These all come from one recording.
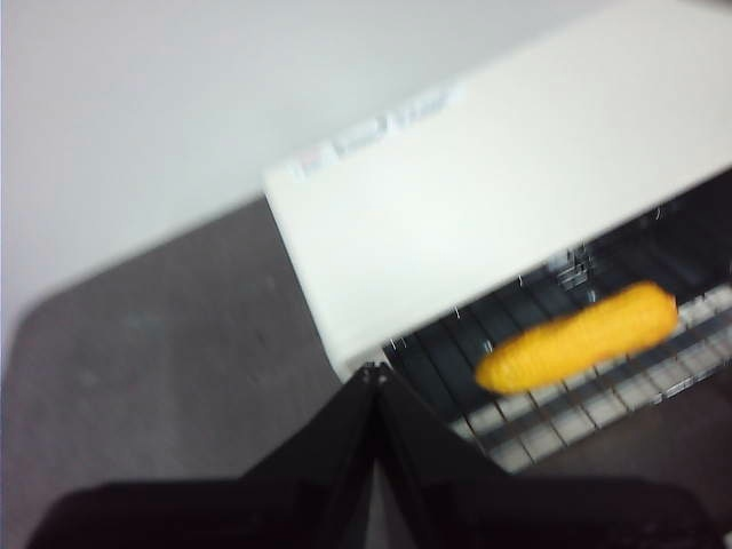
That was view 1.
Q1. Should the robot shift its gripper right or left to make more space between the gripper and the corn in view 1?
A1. Left

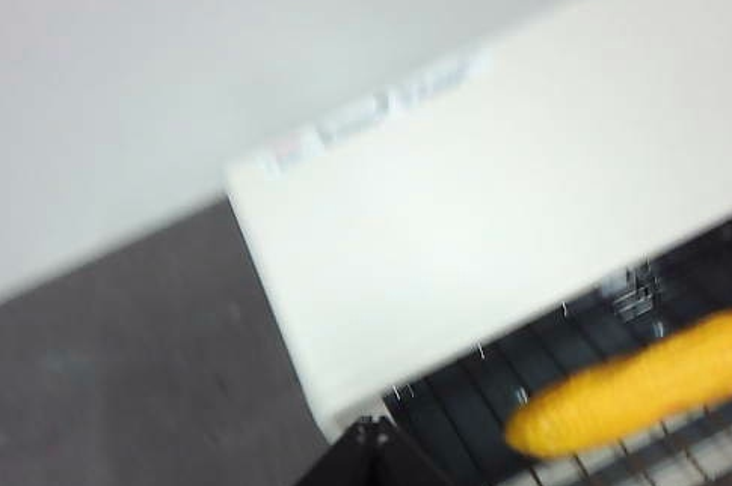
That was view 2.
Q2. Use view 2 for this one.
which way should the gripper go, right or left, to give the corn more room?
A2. Left

